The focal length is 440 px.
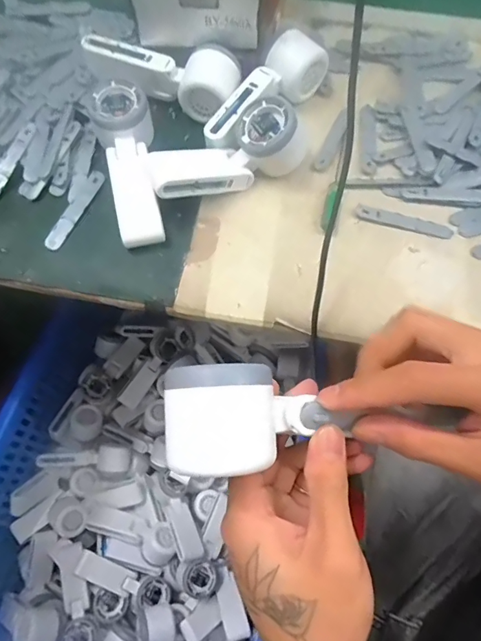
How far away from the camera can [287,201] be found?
43.7 centimetres

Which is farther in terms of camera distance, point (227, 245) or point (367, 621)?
point (227, 245)

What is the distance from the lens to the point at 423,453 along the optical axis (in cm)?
23.7

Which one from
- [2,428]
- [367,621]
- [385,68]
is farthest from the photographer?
[2,428]

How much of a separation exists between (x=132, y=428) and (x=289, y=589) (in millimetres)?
699

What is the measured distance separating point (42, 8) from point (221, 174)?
1.064 ft

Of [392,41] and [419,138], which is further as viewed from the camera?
[392,41]

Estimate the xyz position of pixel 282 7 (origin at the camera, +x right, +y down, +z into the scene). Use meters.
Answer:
(0.049, -0.370, 0.521)

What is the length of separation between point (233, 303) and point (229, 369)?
183 millimetres

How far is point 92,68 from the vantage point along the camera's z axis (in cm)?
46.7

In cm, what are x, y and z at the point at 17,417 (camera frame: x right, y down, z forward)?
(-35.3, 15.3, 70.0)

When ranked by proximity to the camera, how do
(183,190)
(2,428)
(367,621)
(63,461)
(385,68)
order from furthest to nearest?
(63,461)
(2,428)
(385,68)
(183,190)
(367,621)

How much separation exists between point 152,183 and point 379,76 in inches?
11.47

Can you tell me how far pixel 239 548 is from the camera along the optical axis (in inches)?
9.11

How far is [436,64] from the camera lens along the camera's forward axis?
0.51 meters

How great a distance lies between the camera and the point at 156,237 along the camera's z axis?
0.41 meters

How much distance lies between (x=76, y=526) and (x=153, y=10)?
0.75 meters

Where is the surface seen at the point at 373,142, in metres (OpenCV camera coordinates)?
(0.140, -0.188, 0.466)

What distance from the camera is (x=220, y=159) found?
1.399 ft

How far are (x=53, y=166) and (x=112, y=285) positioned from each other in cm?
14.3

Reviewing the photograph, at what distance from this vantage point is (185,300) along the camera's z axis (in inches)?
15.63

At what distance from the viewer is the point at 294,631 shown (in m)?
0.22

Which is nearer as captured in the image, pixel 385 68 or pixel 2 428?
pixel 385 68
